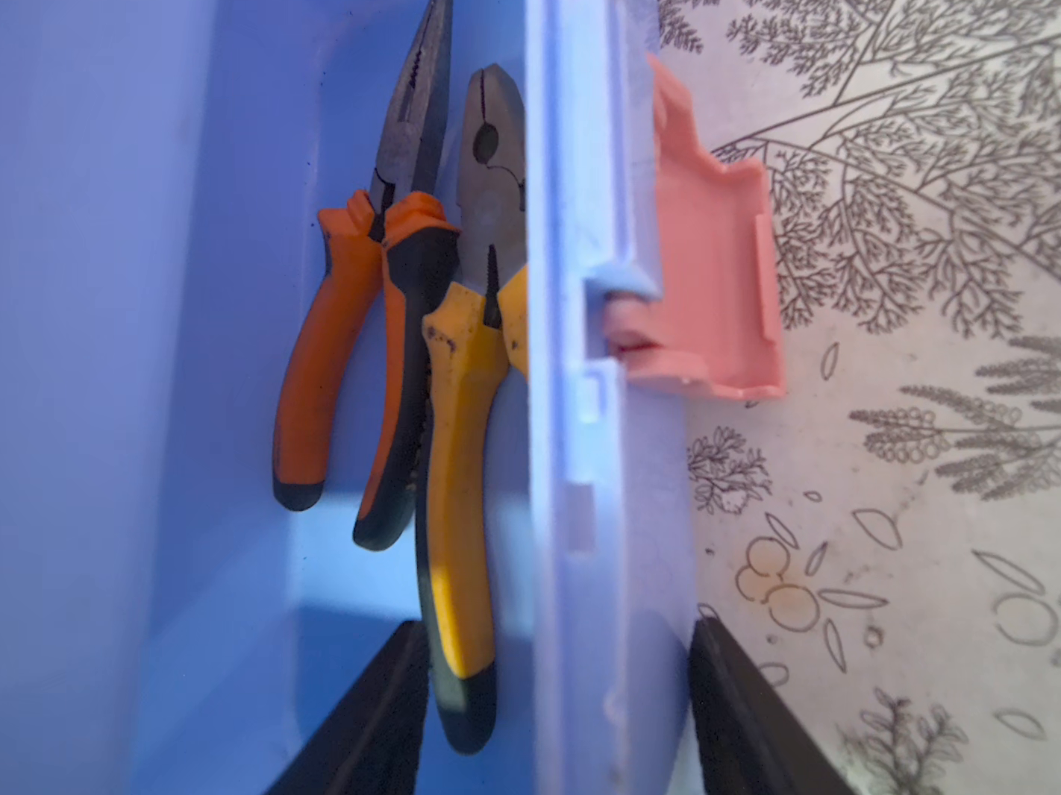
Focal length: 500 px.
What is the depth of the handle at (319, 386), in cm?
14.6
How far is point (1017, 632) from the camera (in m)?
0.087
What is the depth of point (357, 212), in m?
0.148
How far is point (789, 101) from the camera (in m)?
0.118
